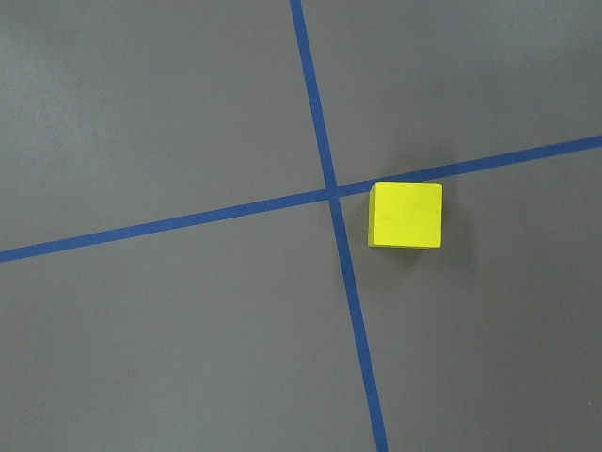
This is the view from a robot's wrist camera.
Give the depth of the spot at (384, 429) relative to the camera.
37.6 cm.
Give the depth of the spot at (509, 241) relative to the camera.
37.9 cm.
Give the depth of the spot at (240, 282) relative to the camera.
38.7 cm.
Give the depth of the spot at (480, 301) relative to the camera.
37.7 cm.
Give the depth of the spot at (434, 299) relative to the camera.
37.9 cm.
